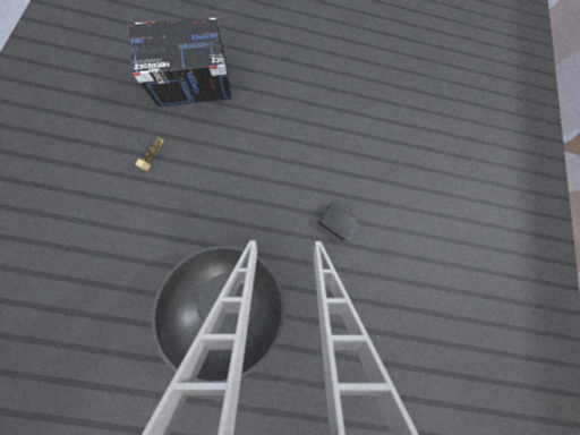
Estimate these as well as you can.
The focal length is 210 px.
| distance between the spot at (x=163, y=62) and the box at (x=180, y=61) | 0.7 inches |
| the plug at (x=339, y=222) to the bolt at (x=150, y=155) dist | 9.2 inches |
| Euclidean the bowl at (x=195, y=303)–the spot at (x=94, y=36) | 14.5 inches |
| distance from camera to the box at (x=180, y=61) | 8.7 inches |
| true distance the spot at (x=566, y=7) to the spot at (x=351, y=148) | 29.6 inches |
